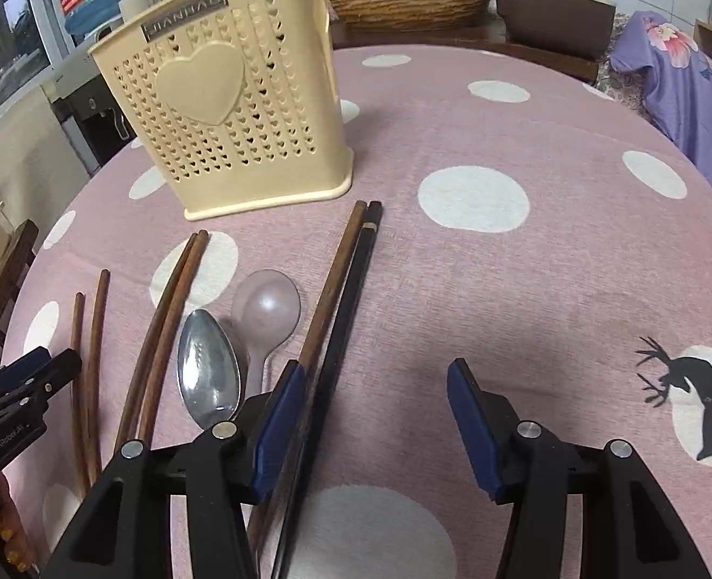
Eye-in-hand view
Judging by depth only, is point (196,203) nearer to the viewer than point (388,80)? yep
Out of point (365,424) and point (503,228), which is closer in? point (365,424)
distance camera point (145,223) roughly 243 mm
What's the distance from my viewpoint to point (425,406)? roughly 124 mm
From where this photo was taken, how far away is point (138,104)? roughly 143 mm
Say how far point (145,223) is from point (365,424). roughly 248 mm
